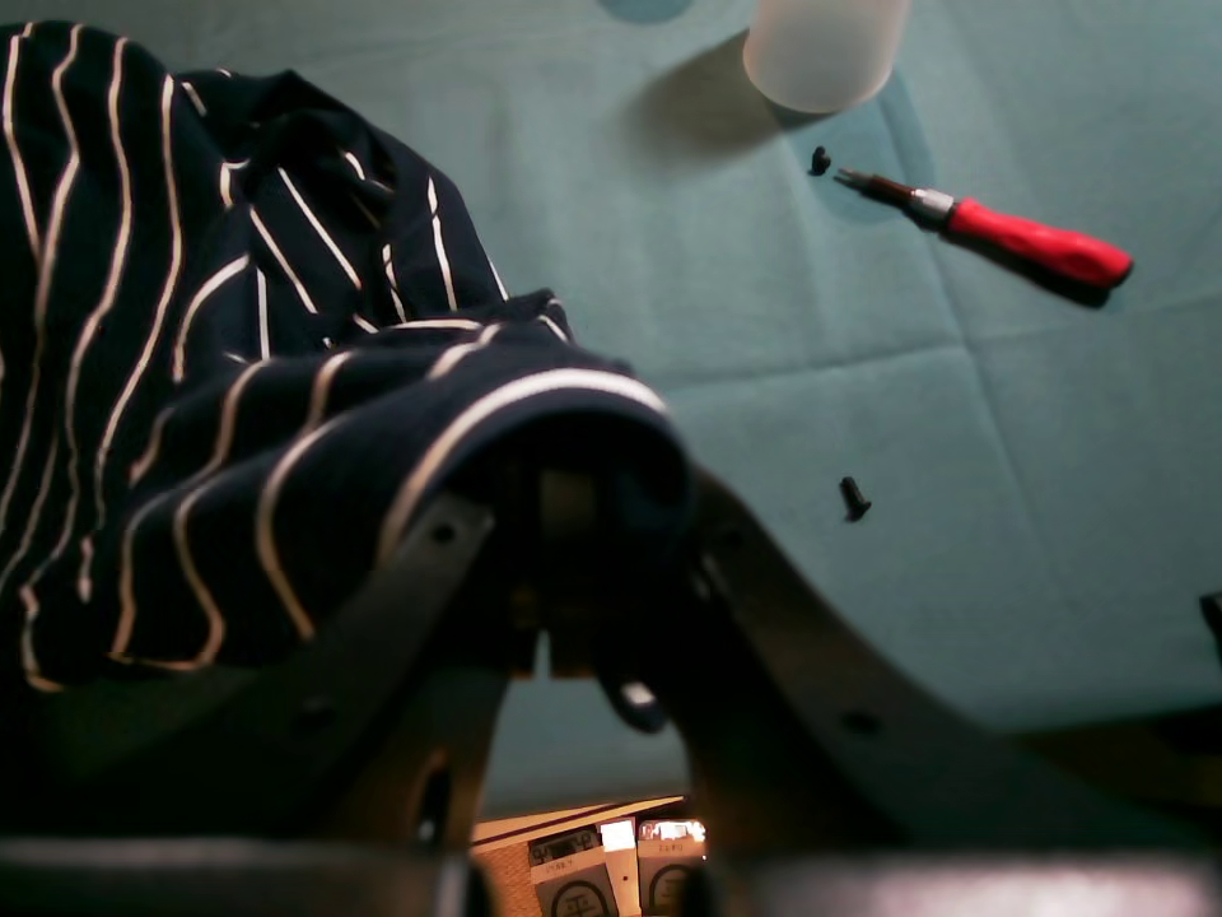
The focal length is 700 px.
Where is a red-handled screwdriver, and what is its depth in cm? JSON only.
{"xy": [1034, 242], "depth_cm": 33.7}
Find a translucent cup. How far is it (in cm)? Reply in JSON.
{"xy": [822, 51], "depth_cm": 36.3}
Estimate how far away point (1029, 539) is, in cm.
30.1
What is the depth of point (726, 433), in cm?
32.4
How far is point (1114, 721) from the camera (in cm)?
27.5
